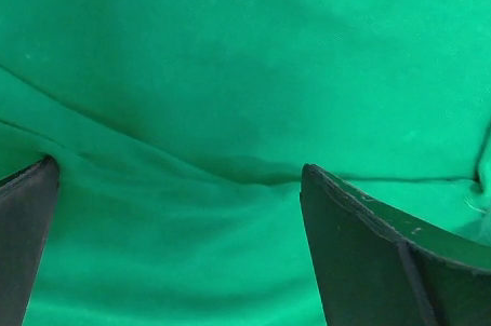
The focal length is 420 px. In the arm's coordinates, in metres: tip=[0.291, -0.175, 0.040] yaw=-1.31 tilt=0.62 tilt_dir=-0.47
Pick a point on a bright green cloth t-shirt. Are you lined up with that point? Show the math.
Bright green cloth t-shirt: pixel (189, 29)
Going straight down, the gripper lands at: (153, 141)
Offset right in the picture: about 0.016 m
Offset up in the picture: about 0.044 m
Picture right, in the arm's axes = (cos(yaw), sin(yaw)) = (cos(-1.31), sin(-1.31)) = (0.258, -0.966)
Picture up, in the arm's axes = (-sin(yaw), cos(yaw)) = (0.966, 0.258)
Move = offset right * picture right + offset up * picture up = 0.016 * (0.258, -0.966) + 0.044 * (0.966, 0.258) = (0.047, -0.004) m
Target = tip + move = (0.291, -0.175) + (0.047, -0.004) = (0.338, -0.179) m
Length of the move = sqrt(0.047^2 + (-0.004)^2) = 0.047 m
Lined up (within 0.02 m)? 0.047 >= 0.02, so no
